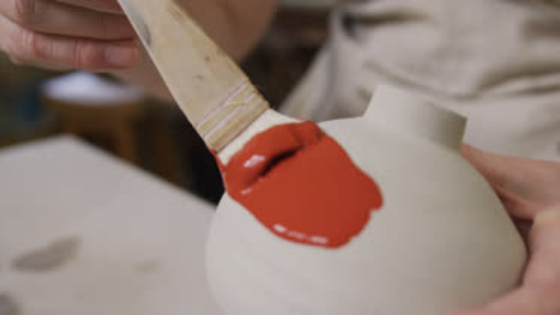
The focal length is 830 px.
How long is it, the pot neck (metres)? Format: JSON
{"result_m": 0.033}

